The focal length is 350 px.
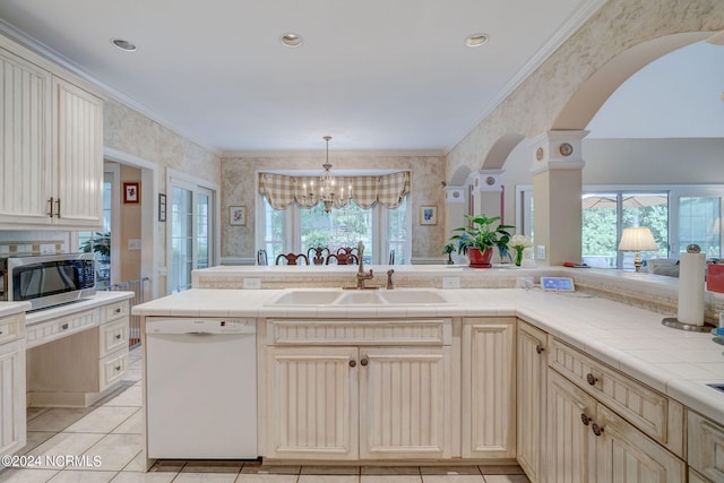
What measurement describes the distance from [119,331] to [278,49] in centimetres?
244

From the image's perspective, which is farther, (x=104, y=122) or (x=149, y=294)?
(x=149, y=294)

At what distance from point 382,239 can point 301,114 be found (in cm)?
291

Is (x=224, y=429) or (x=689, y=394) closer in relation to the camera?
(x=689, y=394)

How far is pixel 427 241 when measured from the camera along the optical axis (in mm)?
5750

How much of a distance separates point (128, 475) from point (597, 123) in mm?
6139

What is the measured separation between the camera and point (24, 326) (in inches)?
73.4

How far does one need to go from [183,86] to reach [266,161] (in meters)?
2.58

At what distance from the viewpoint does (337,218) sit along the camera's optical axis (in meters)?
6.38

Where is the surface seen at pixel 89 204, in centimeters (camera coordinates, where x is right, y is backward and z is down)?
(-198, -256, -27)

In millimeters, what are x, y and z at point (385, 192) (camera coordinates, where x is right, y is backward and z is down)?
(398, -6039, -835)

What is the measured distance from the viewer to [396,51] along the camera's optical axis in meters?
2.55

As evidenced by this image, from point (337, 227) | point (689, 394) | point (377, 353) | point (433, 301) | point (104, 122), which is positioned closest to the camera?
point (689, 394)

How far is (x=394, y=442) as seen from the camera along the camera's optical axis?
1.78m

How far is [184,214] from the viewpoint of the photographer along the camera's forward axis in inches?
187

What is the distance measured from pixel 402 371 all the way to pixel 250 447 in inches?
33.9

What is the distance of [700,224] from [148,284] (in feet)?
27.2

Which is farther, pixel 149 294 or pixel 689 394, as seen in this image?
pixel 149 294

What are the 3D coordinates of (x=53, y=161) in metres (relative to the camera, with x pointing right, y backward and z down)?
(-1.97, -2.25, -0.51)

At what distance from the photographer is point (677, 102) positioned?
404cm

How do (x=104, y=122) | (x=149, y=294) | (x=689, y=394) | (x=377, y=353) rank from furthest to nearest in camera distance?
(x=149, y=294)
(x=104, y=122)
(x=377, y=353)
(x=689, y=394)

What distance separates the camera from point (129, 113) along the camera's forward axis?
346 centimetres

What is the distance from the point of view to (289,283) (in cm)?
238
